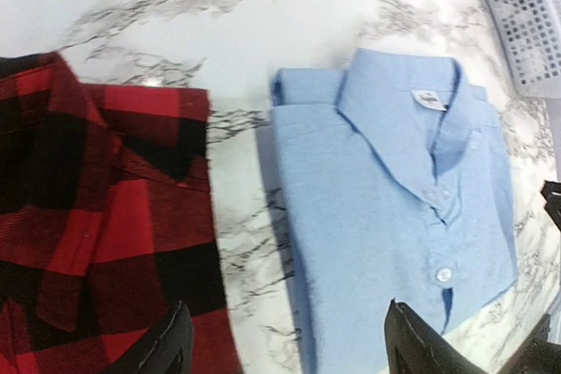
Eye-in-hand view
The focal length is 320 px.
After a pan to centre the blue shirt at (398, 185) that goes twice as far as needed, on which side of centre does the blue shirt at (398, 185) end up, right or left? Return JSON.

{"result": "left"}

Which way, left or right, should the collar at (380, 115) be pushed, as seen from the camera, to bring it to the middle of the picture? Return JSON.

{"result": "left"}

